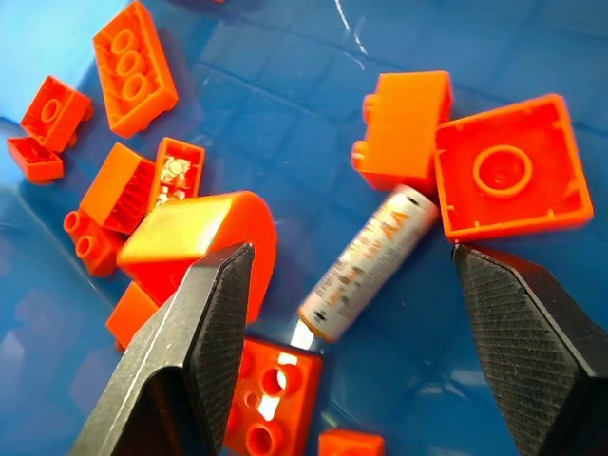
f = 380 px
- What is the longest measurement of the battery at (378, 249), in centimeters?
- Around 5.1 cm.
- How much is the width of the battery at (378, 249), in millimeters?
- Around 15 mm.
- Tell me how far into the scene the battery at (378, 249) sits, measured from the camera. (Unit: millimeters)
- Around 107 mm.
